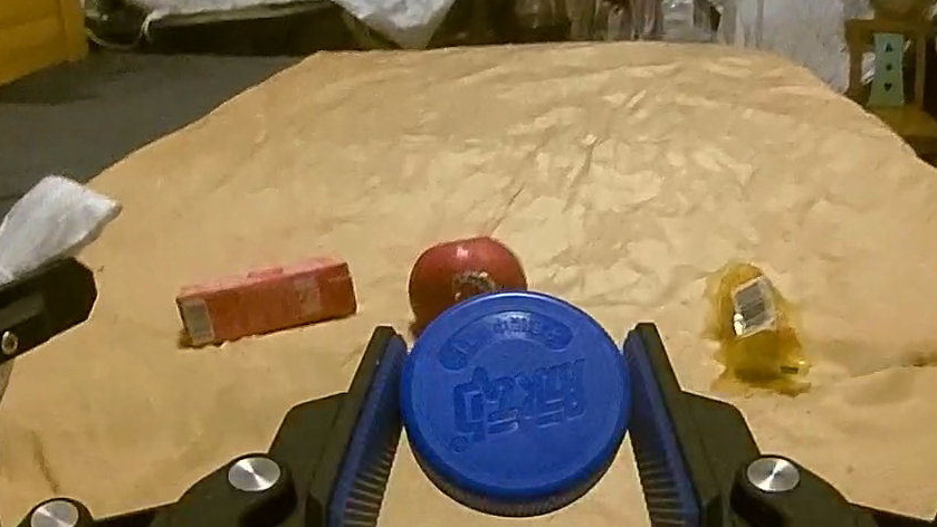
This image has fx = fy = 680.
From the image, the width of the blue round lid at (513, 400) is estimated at 3.7 cm.
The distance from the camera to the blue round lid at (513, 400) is 10.3 cm.
